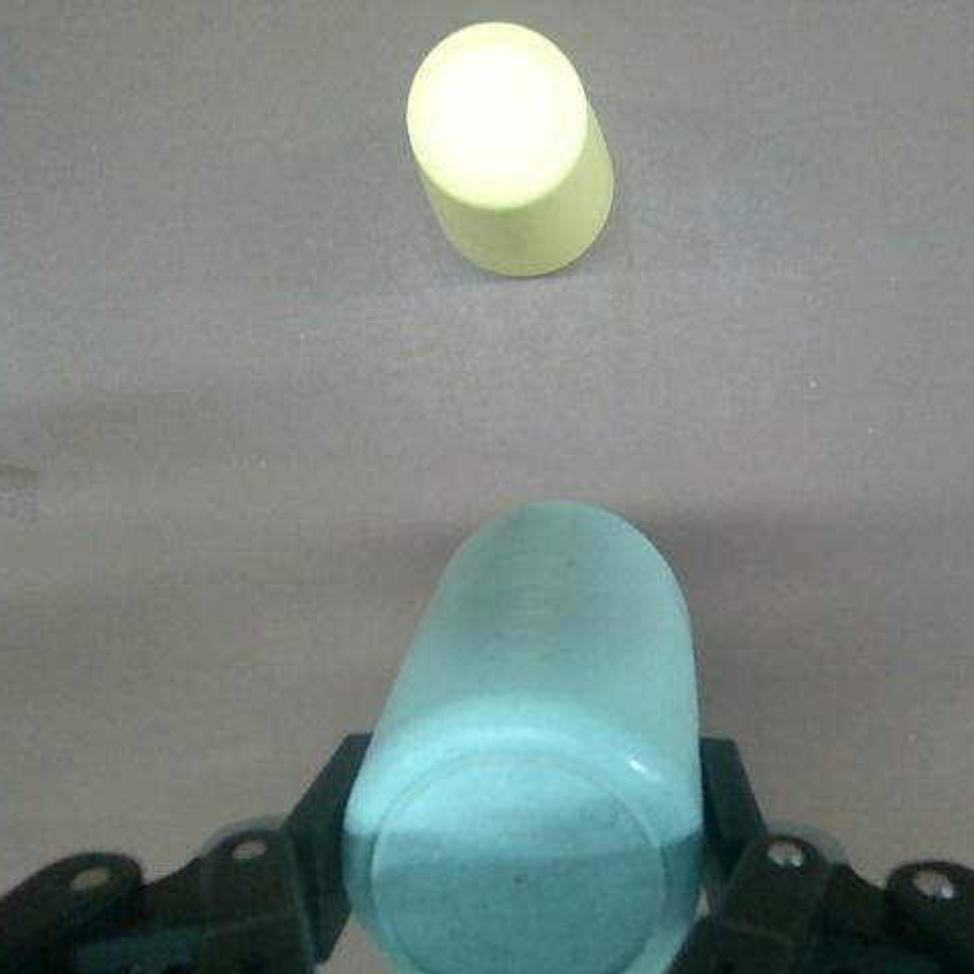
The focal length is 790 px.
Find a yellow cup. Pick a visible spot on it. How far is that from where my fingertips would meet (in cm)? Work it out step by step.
Where the fingertips would meet: pixel (545, 776), depth ≈ 16.4 cm
Yellow cup: pixel (504, 132), depth ≈ 24.4 cm
Ahead = object depth − fingertip depth = 24.4 − 16.4 = 8.0 cm
Right of the fingertips ≈ -1.8 cm
Down from the fingertips ≈ -17.1 cm
Straight-line distance = √(ahead² + right² + down²) = √(8.0² + (-1.8)² + (-17.1)²) = 19.0 cm
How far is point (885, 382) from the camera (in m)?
0.332
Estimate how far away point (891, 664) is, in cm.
34.6
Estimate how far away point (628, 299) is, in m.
0.329
